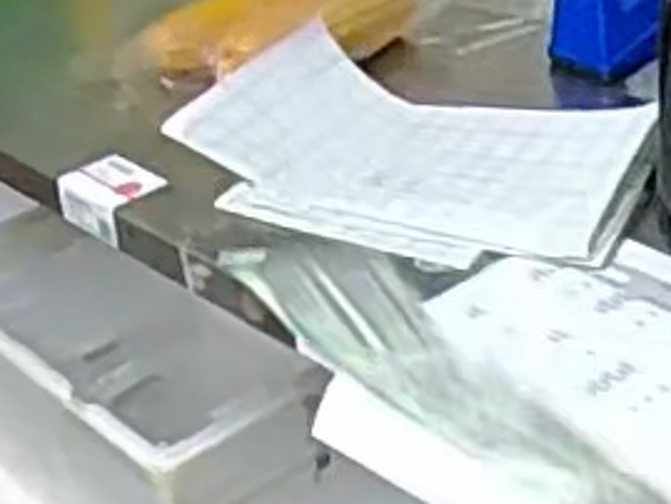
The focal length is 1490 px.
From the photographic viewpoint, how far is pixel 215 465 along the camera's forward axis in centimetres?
130.4

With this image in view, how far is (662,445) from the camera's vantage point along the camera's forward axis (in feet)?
2.034

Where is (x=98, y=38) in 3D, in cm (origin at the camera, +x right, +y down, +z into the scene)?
(-23.3, -21.1, 147.3)

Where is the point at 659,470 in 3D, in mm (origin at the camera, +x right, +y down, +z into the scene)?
(132, 88, 608)

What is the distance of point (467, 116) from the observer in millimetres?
889

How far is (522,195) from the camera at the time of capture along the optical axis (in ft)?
2.654

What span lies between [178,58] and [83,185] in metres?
0.113

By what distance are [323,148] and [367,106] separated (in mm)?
55

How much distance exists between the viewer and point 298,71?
92.7cm

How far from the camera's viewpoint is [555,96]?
0.993m

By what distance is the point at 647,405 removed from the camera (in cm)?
64.9

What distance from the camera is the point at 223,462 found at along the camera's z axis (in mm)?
1308

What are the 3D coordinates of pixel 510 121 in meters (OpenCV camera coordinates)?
(0.103, -0.078, 0.878)

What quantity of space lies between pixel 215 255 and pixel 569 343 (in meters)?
0.210

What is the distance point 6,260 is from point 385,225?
0.945 meters

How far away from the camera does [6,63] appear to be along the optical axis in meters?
1.714

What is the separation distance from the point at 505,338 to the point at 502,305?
29 mm
